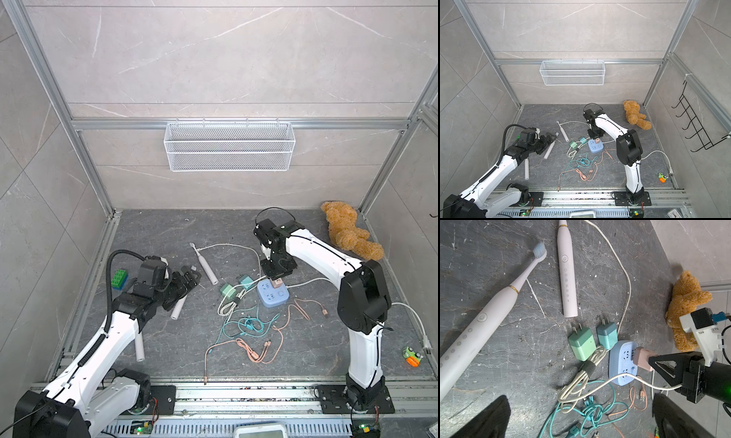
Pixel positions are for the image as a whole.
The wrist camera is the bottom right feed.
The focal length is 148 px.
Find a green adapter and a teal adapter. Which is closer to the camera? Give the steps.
Green adapter: at (582, 343), depth: about 25.8 cm
Teal adapter: at (606, 334), depth: about 30.6 cm
Compare the depths: 25.8 < 30.6
Answer: green adapter
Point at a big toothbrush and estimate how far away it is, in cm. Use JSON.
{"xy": [469, 341], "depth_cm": 15.3}
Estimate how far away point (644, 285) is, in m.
0.47
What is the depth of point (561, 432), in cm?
26.8
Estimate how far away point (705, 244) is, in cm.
53.9
